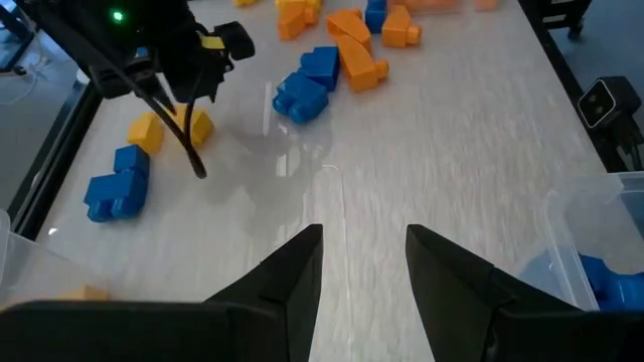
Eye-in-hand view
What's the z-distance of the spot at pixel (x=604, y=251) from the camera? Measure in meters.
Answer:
0.321
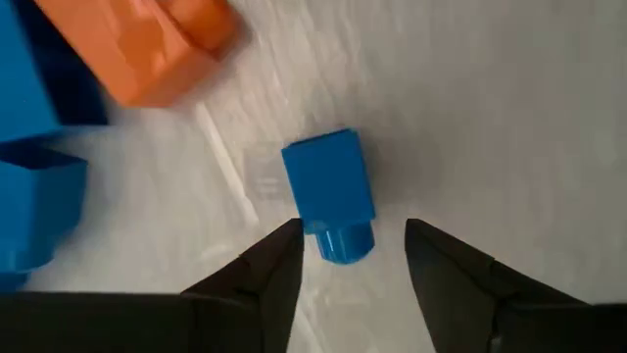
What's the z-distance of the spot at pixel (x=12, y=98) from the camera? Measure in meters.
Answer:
0.130
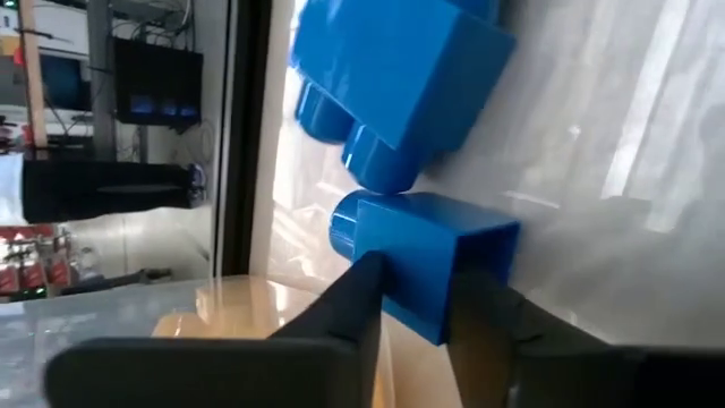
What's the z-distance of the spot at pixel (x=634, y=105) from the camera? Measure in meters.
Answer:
0.083
